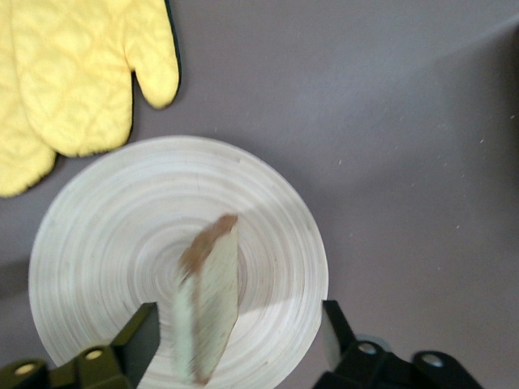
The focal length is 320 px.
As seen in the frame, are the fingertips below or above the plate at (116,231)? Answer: The fingertips appear below the plate at (116,231) in the frame.
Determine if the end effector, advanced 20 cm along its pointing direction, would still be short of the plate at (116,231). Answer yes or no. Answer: No
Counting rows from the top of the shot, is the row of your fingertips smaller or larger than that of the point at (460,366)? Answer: The row number is smaller for the fingertips.
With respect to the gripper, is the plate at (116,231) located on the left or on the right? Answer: Left for the plate at (116,231).
